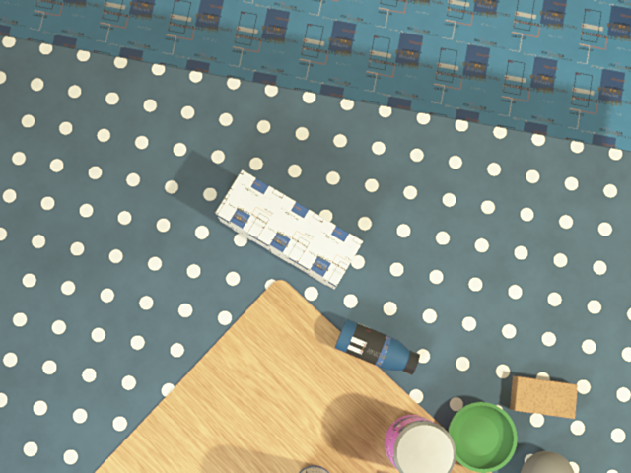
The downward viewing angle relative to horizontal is 82°.
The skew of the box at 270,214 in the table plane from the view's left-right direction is 31°.
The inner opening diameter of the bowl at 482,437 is 3.1 inches.
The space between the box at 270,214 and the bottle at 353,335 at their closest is 1.7 inches.
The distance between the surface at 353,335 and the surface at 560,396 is 11.0 inches.
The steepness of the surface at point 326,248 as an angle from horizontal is 0°.
